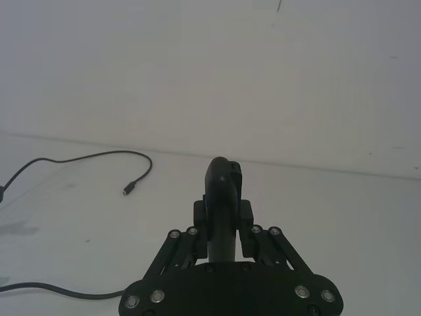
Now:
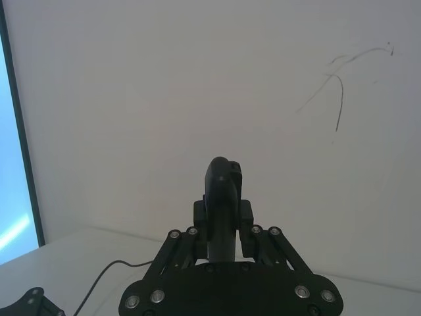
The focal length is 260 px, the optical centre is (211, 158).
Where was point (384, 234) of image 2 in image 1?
[312, 121]
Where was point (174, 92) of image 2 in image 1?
out of view
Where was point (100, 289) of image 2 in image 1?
[22, 184]
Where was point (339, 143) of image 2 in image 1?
[281, 24]
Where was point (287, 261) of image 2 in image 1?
on the gripper
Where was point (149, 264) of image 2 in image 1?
[80, 161]
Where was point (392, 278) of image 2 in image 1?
[313, 161]
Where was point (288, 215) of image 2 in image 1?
[226, 106]
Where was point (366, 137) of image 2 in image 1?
[308, 17]
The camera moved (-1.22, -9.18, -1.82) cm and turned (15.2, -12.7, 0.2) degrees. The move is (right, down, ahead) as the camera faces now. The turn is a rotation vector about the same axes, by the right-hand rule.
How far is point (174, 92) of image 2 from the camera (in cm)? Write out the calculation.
Same point in image 1: out of view, so can't triangulate
Depth by eye ≈ 62.5 cm
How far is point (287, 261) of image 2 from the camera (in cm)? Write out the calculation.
Same point in image 1: it moves with the camera, so can't triangulate
Depth by eye ≈ 12.9 cm
